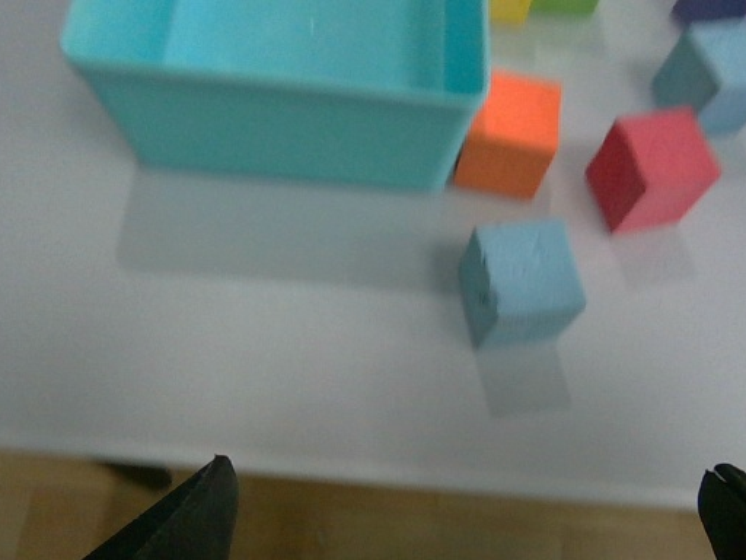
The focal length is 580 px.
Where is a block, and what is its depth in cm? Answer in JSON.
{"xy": [517, 270], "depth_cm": 34.0}
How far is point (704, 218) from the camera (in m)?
0.447
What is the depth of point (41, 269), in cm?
36.9
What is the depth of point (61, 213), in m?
0.385
